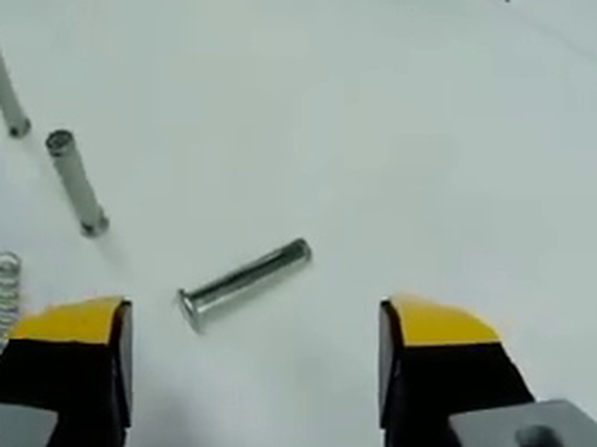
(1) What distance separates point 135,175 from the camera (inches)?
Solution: 8.9 in.
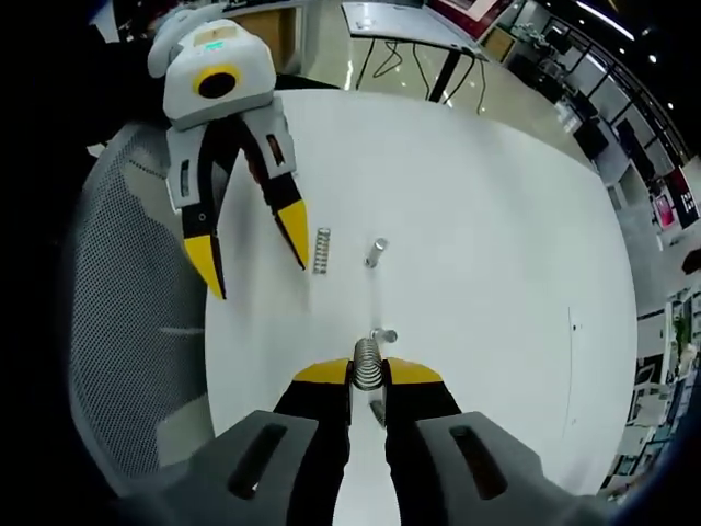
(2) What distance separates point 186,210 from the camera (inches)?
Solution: 4.8 in.
